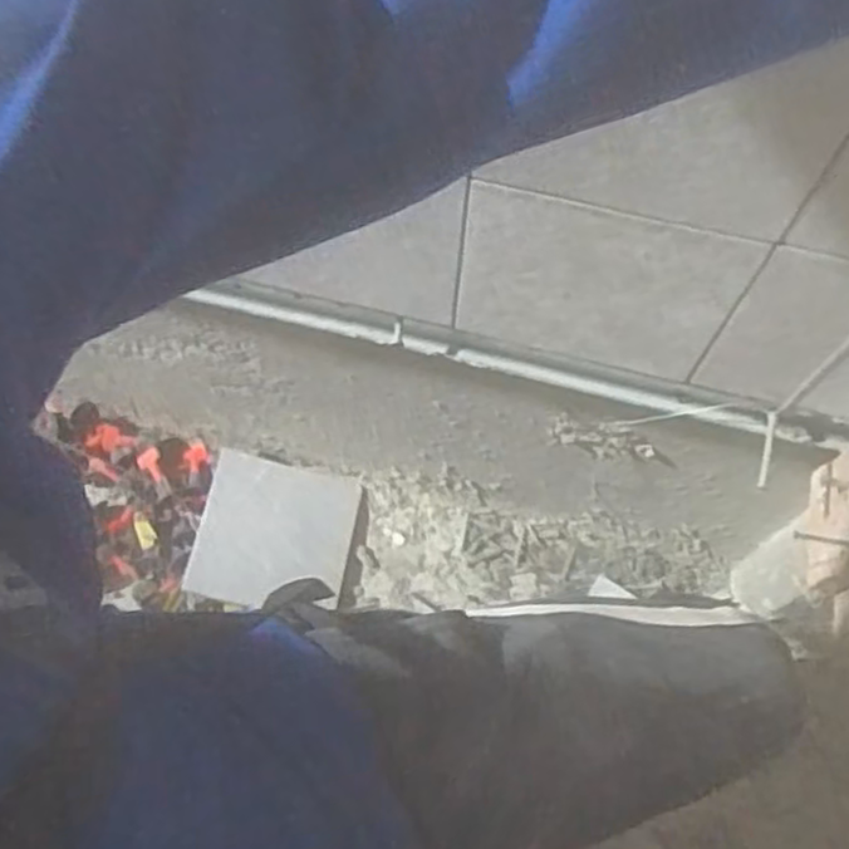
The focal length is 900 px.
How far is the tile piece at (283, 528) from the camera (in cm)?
86.7
